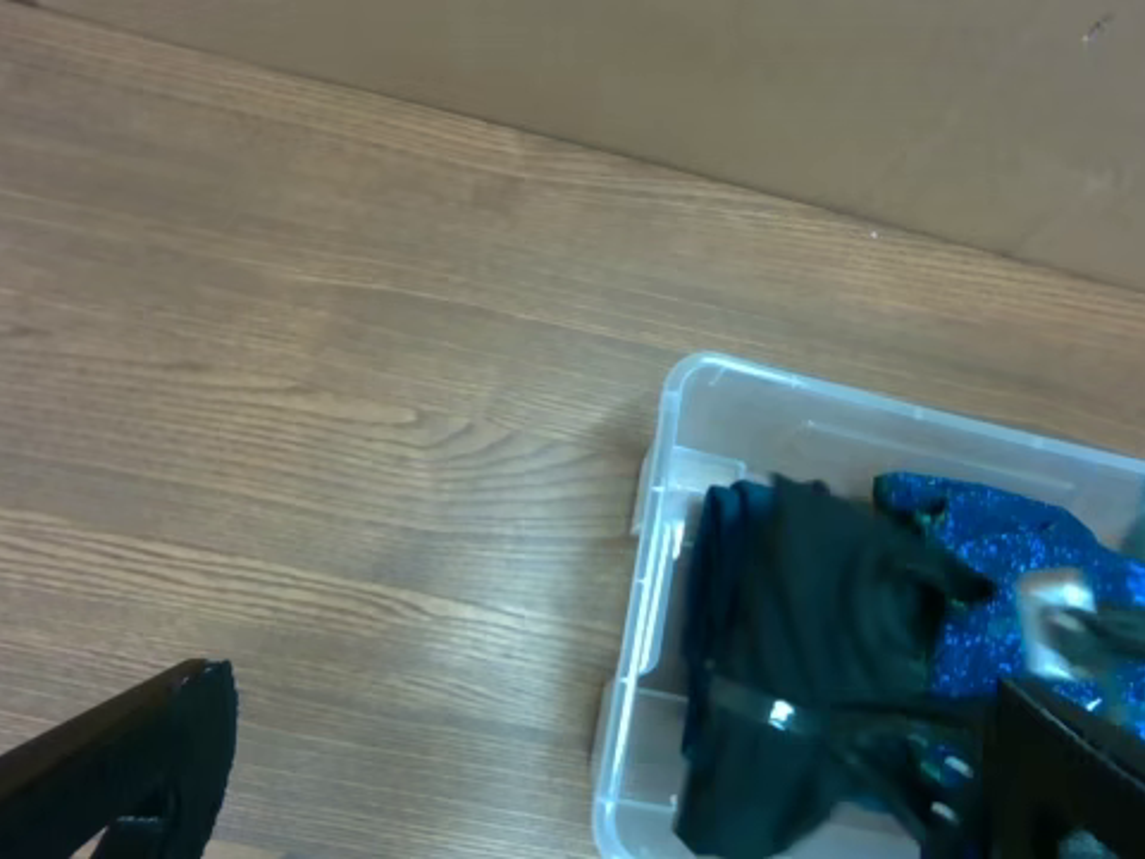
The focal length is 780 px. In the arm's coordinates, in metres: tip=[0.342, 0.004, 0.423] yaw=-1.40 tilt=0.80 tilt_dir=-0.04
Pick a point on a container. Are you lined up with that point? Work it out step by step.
Container: at (757, 421)
Where the gripper would land, going straight down: (467, 691)
Gap right in the picture ≈ 0.170 m
Gap up in the picture ≈ 0.167 m
Picture right, in the arm's axes = (cos(yaw), sin(yaw)) = (cos(-1.40), sin(-1.40)) = (0.170, -0.985)
Picture up, in the arm's axes = (-sin(yaw), cos(yaw)) = (0.985, 0.170)
Move = gap right * picture right + gap up * picture up = 0.170 * (0.170, -0.985) + 0.167 * (0.985, 0.170) = (0.193, -0.139) m
Goal = tip + move = (0.342, 0.004) + (0.193, -0.139) = (0.535, -0.135) m
Distance to move = sqrt(0.193^2 + (-0.139)^2) = 0.238 m
Lined up (within 0.02 m)? 0.238 >= 0.02, so no
